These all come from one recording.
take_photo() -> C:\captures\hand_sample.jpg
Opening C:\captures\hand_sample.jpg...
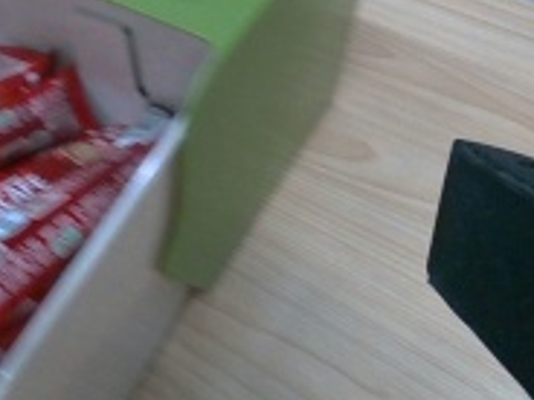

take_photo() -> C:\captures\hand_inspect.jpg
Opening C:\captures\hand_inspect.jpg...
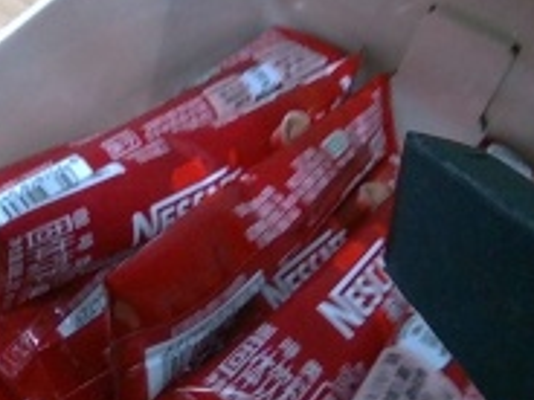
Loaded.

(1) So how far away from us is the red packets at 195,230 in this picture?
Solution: The z-distance from the camera to the red packets at 195,230 is 12.7 cm.
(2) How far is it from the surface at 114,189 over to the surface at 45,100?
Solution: The surface at 114,189 and the surface at 45,100 are 3.0 cm apart.
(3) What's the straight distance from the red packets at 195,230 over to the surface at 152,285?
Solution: The distance separating the red packets at 195,230 and the surface at 152,285 is roughly 1.6 cm.
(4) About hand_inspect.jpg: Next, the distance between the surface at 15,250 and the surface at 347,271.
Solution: The 3D distance between the surface at 15,250 and the surface at 347,271 comes to 6.9 cm.
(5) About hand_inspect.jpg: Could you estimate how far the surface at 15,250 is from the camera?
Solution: The distance between the lens and the surface at 15,250 is 12.5 cm.
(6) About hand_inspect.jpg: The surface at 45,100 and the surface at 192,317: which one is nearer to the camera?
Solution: Depth-wise, of the surface at 45,100 and the surface at 192,317, the nearer is the surface at 192,317.
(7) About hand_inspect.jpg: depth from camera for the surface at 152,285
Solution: Relative to the camera, the surface at 152,285 sits at a depth of 11.7 cm.
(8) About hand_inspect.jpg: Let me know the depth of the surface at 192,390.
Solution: The depth of the surface at 192,390 is 11.3 cm.
